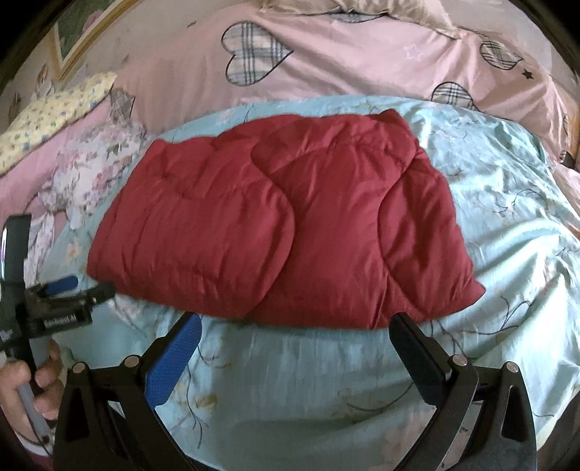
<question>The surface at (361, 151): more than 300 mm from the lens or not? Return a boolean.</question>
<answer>False</answer>
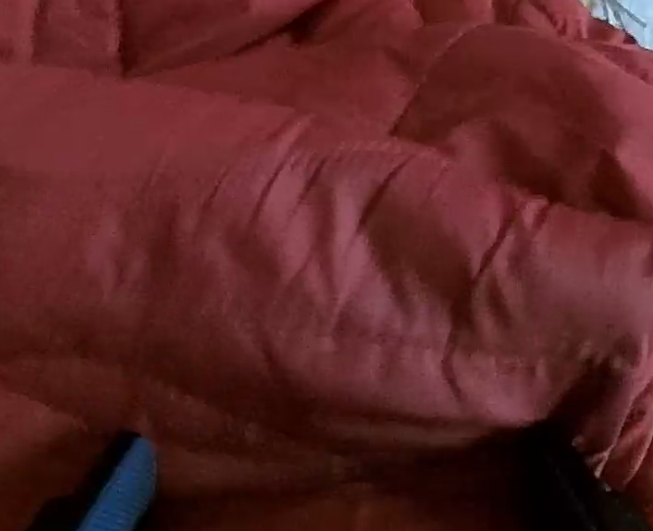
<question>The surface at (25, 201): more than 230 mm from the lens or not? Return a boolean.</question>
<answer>False</answer>
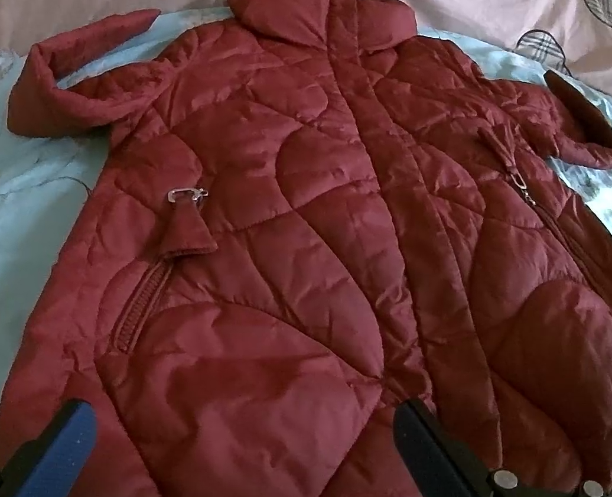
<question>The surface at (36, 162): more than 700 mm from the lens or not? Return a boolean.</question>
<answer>False</answer>
